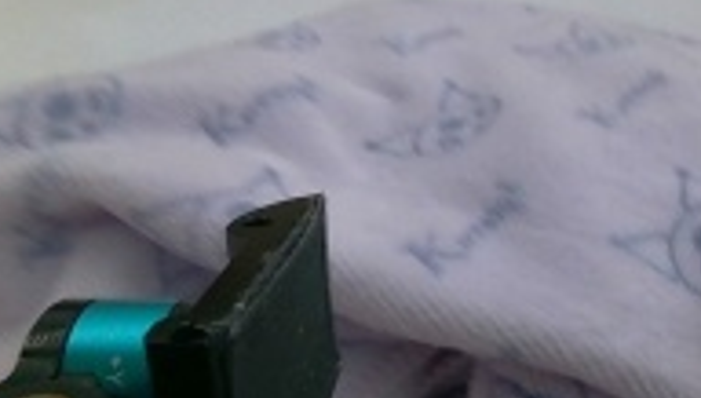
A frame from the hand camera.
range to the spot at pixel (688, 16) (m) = 0.374
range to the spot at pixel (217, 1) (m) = 0.331
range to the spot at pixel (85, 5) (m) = 0.318
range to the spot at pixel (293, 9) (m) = 0.333
